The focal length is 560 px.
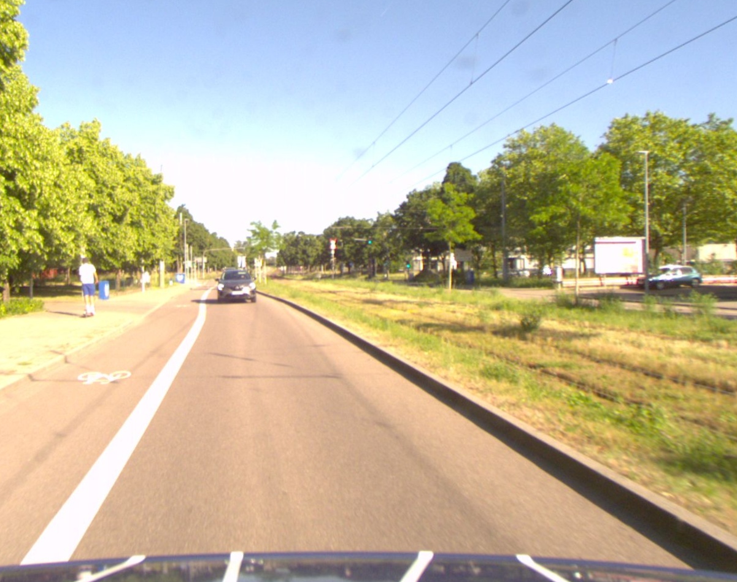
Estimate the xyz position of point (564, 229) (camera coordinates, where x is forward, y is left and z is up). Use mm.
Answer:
(50765, -14962, 5101)

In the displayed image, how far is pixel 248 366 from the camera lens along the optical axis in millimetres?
8825

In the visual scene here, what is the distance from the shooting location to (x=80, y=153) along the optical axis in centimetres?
2522

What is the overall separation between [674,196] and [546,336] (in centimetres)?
5197

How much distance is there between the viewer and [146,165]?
41.7 m

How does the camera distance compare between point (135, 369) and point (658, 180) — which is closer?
point (135, 369)

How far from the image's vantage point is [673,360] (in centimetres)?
1012

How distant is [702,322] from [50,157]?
18.5m

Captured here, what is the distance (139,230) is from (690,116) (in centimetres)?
4395

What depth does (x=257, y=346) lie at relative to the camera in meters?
10.9

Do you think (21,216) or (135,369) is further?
(21,216)

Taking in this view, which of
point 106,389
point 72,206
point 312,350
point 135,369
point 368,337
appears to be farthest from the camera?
point 72,206

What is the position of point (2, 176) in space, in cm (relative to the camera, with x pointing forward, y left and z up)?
(1215, 913, 284)

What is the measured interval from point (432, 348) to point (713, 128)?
4725cm

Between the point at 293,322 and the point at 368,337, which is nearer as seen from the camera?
the point at 368,337

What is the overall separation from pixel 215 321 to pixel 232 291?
7.72 m

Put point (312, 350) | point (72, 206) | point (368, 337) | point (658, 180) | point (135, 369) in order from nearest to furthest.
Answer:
point (135, 369)
point (312, 350)
point (368, 337)
point (72, 206)
point (658, 180)

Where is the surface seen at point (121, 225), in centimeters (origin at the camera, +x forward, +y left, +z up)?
(2814, 1359, 353)

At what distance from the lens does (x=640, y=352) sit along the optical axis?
10.9 meters

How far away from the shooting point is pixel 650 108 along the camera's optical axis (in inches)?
1997

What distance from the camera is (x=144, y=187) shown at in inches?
1396

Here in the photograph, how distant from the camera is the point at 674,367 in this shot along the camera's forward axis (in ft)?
30.9

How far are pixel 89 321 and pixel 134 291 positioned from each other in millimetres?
20697
